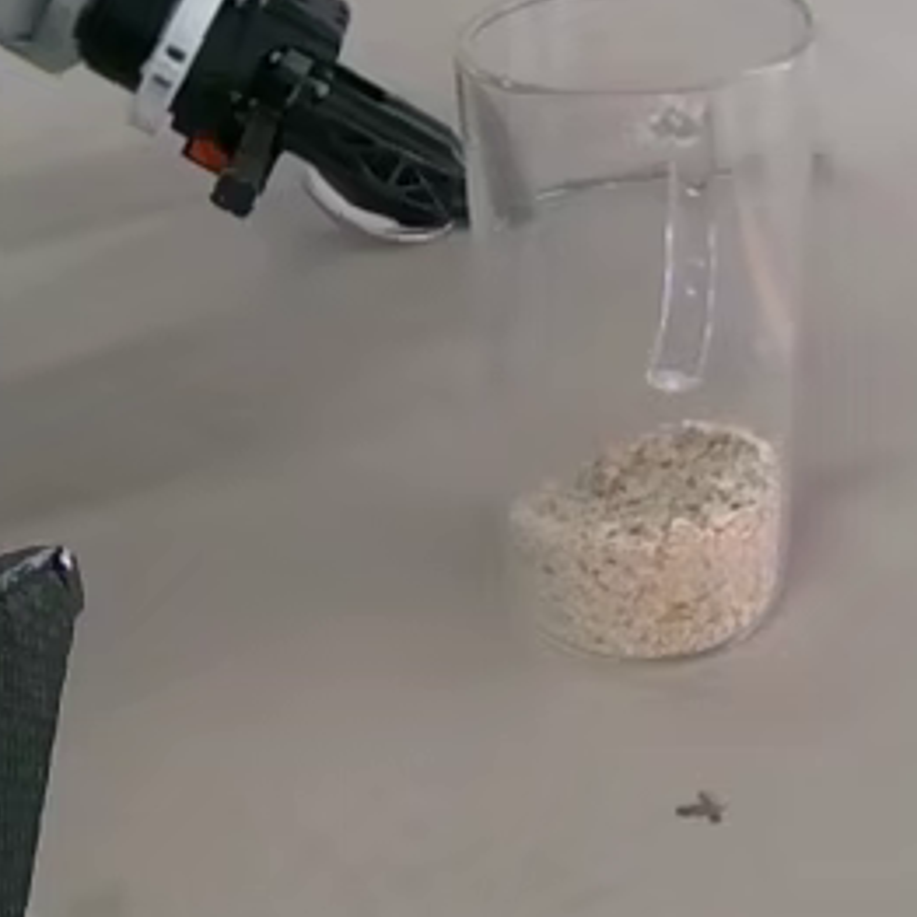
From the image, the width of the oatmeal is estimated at 5.5 cm.
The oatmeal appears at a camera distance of 27.6 cm.
